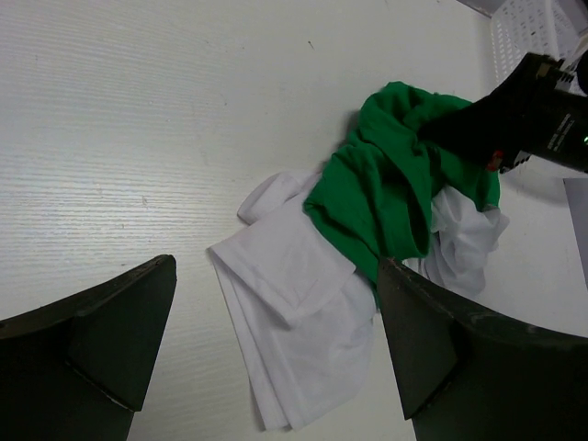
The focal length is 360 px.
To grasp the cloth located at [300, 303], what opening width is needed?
12 cm

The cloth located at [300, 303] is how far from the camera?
30 cm

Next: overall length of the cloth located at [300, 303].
21 cm

